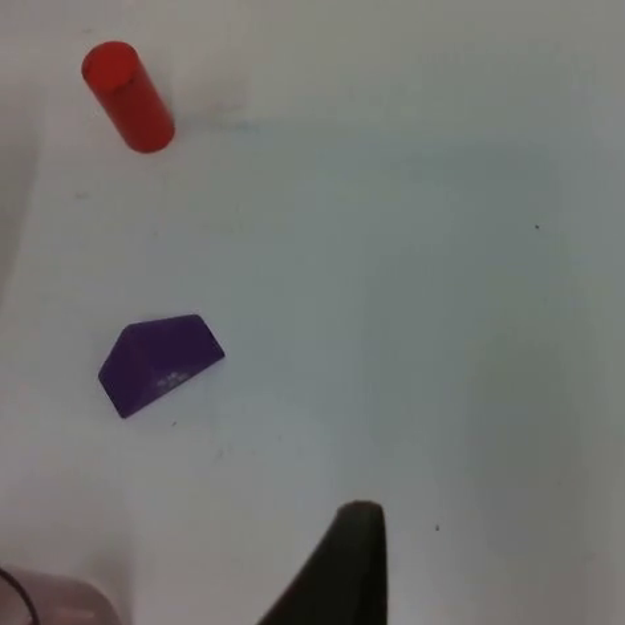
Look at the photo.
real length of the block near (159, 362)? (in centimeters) About 5.9 cm
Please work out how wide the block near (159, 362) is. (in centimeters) About 3.7 cm
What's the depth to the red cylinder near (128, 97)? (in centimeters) About 41.8 cm
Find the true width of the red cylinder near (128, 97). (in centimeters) About 2.8 cm
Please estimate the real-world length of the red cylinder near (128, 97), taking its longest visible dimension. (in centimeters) About 6.3 cm
